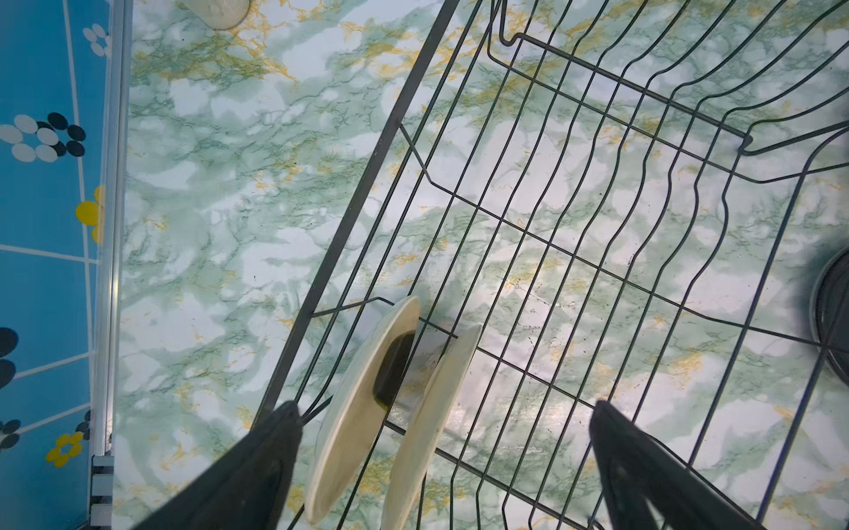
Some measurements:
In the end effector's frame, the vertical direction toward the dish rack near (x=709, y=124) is up.
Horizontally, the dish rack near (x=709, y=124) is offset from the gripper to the right.
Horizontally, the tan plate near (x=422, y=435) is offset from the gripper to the left.
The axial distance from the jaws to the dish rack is 266 millimetres.
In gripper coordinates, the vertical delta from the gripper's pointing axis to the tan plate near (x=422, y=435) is 77 millimetres down.
